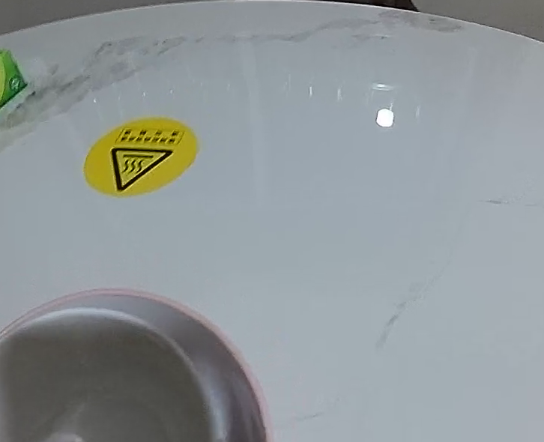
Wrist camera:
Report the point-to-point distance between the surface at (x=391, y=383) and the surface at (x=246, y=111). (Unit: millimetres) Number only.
265

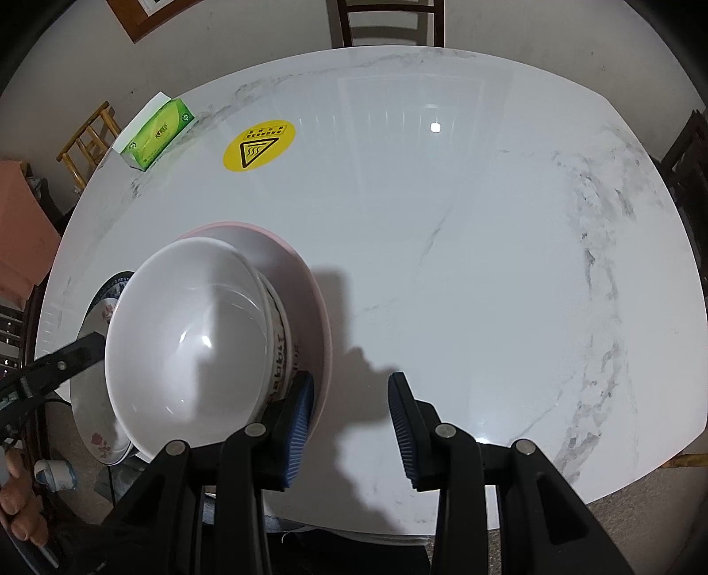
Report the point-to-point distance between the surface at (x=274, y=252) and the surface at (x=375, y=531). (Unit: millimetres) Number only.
205

